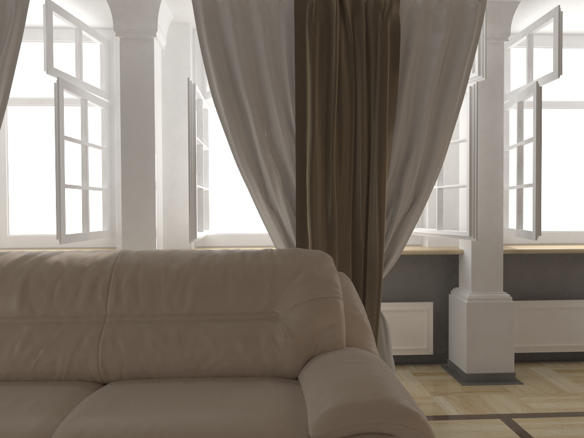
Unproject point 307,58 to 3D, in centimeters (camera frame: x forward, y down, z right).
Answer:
(261, -83, 8)

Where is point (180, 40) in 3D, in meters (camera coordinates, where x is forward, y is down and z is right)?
(3.35, -1.18, -0.74)

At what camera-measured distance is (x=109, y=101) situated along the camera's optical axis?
3.45 meters

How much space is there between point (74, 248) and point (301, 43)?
206cm

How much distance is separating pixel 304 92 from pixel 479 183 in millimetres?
1272

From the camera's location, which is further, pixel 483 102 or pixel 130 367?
pixel 483 102

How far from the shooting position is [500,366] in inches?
121

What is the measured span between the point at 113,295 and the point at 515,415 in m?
2.08

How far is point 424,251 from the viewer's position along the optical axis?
3218 millimetres

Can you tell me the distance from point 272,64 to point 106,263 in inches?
53.1

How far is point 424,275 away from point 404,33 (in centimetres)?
160

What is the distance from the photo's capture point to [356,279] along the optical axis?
8.84 ft

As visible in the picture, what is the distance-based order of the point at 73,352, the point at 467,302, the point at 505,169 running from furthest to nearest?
the point at 505,169 > the point at 467,302 > the point at 73,352

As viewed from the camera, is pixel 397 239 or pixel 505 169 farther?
pixel 505 169

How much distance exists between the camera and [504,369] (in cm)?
309

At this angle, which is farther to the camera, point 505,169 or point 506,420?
point 505,169

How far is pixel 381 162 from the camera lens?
2.60 meters

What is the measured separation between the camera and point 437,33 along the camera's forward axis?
2707 mm

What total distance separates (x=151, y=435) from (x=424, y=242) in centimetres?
257

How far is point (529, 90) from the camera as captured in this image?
3013mm

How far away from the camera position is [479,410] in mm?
2668

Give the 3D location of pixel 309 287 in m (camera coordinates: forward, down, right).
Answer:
(1.94, 0.26, 0.07)

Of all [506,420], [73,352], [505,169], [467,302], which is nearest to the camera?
[73,352]
